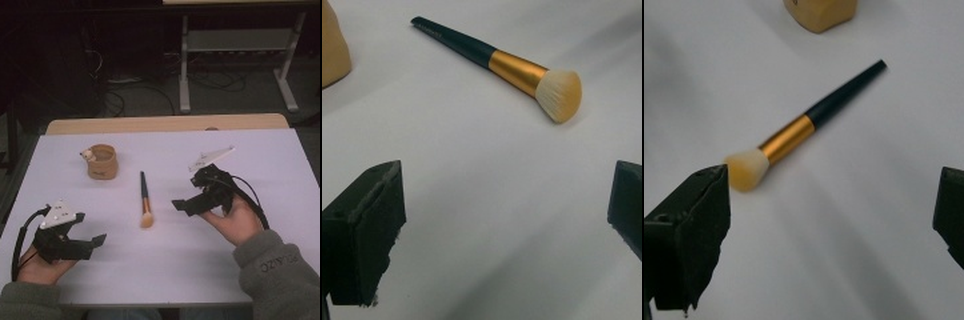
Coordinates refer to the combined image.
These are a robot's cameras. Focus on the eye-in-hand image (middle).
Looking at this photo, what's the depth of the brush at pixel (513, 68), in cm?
22
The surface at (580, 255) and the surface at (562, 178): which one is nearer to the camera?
surface at (580, 255)
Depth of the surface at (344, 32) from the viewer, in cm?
27
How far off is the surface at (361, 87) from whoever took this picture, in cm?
23
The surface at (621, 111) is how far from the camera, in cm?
22
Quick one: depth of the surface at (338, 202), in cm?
7
